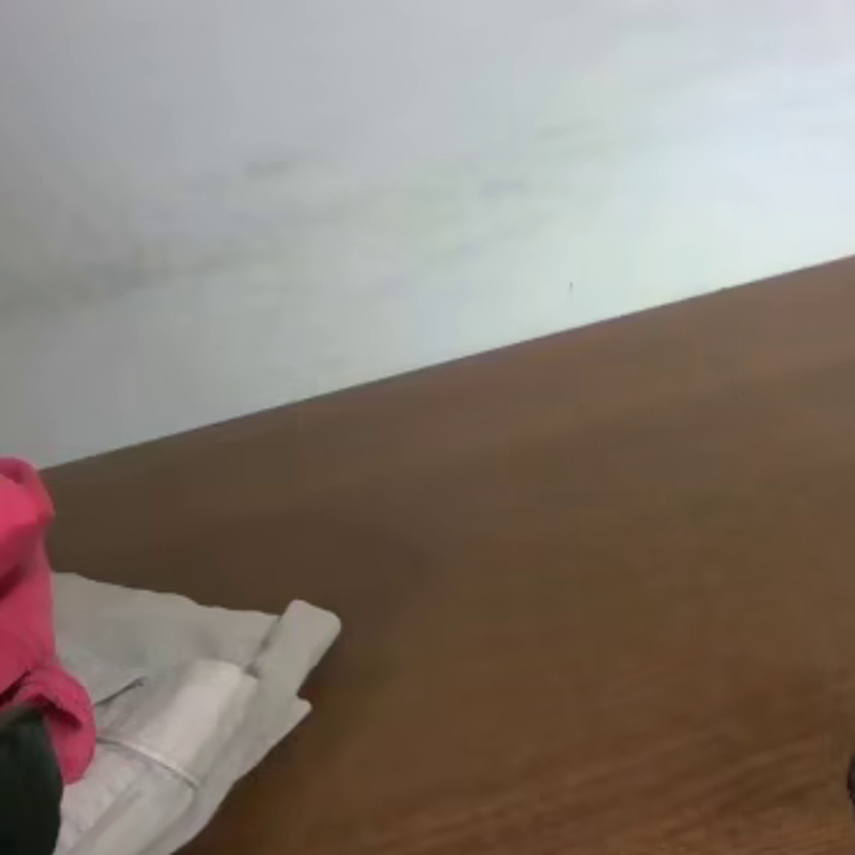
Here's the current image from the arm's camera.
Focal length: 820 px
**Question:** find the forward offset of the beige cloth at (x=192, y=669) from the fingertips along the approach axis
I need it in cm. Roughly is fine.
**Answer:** 15 cm.

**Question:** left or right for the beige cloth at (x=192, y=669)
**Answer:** Left.

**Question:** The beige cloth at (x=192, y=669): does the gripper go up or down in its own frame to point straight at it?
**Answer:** Down.

